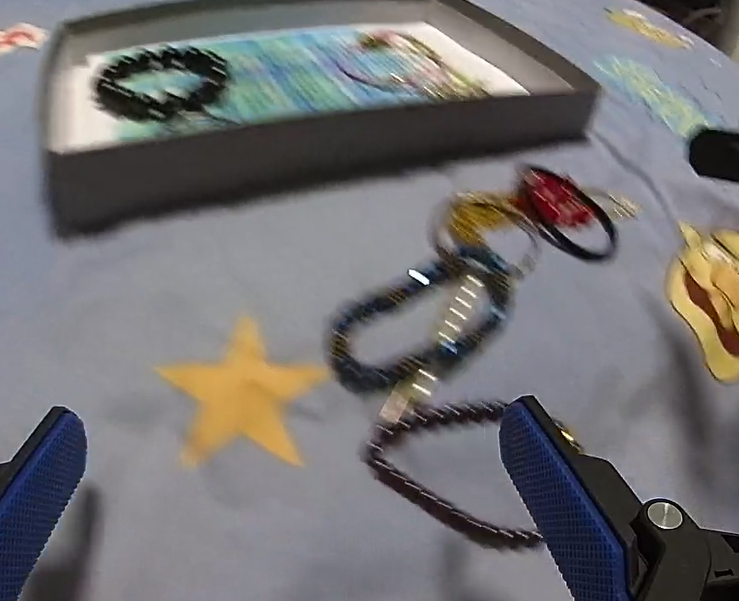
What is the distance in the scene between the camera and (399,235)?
8.18 inches

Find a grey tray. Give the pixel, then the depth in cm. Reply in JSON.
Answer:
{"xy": [295, 166], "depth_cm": 21.3}

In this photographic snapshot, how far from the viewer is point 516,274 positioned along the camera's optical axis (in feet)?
0.657

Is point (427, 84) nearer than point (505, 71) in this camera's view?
Yes

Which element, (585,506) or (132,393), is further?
(132,393)

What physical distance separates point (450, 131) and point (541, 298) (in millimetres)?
94

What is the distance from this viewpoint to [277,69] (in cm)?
30.2

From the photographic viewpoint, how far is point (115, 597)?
0.107m

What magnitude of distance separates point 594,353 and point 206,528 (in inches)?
5.73

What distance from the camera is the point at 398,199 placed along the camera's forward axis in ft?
0.732

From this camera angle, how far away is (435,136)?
23.7 cm

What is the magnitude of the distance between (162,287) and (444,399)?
10.2 centimetres

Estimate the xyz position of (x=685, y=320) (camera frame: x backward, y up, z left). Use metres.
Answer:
(-0.203, -0.011, -0.142)

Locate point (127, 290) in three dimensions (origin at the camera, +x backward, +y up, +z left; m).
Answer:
(-0.168, 0.003, 0.083)

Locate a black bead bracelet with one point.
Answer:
(158, 87)

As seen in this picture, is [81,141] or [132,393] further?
[81,141]

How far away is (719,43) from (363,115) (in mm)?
1506

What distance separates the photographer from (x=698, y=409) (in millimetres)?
182

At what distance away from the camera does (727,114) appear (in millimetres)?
420

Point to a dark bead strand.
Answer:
(434, 501)
